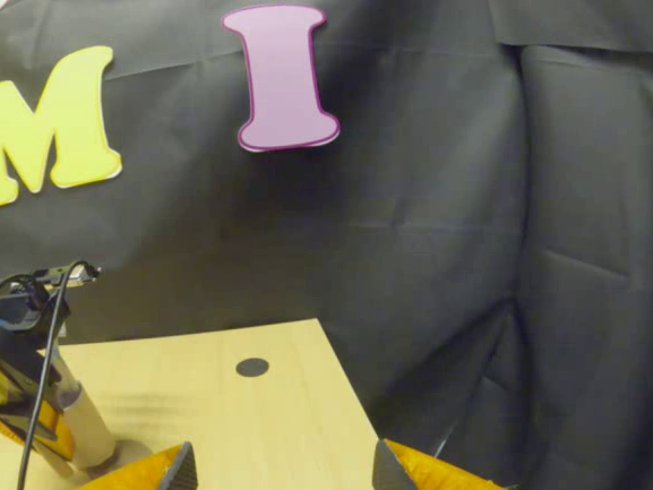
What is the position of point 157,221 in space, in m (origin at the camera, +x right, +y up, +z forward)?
(-0.283, 0.052, 0.569)

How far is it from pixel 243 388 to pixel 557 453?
23.50 inches

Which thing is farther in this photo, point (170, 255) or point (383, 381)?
point (383, 381)

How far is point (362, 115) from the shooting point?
0.58 m

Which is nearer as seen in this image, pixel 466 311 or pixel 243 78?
pixel 243 78

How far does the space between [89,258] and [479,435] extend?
3.056 feet

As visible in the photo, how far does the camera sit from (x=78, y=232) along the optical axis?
0.54 meters

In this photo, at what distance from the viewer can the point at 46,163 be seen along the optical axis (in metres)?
0.51

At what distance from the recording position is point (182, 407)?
1.351ft

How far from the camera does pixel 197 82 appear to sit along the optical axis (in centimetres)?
52.5

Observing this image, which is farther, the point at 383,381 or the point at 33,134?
the point at 383,381

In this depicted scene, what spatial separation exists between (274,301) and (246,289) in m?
0.06

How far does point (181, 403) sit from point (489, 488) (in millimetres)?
447

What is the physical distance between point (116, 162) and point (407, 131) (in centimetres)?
50.2

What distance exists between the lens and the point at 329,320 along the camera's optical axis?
0.67 meters

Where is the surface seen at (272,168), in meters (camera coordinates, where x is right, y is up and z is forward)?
(-0.086, 0.144, 0.579)

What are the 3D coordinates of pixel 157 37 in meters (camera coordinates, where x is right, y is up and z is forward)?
(-0.278, 0.434, 0.497)

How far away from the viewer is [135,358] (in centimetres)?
52.6

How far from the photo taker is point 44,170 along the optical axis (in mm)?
509

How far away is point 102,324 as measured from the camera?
58.3 centimetres

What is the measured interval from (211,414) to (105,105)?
1.949ft
